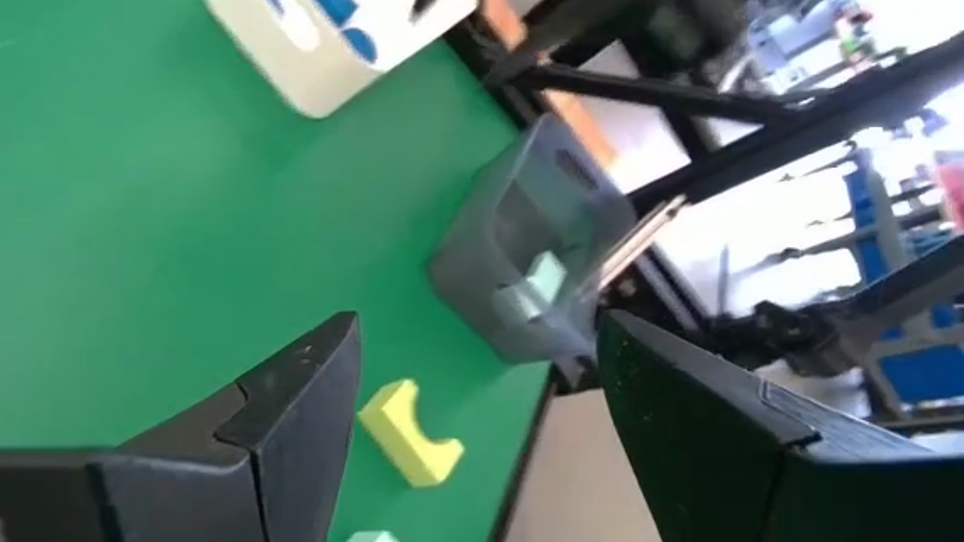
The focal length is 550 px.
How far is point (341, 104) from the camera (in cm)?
40.5
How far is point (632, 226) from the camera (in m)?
0.547
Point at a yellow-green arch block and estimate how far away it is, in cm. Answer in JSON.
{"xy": [409, 434], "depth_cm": 33.4}
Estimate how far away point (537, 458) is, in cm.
44.7
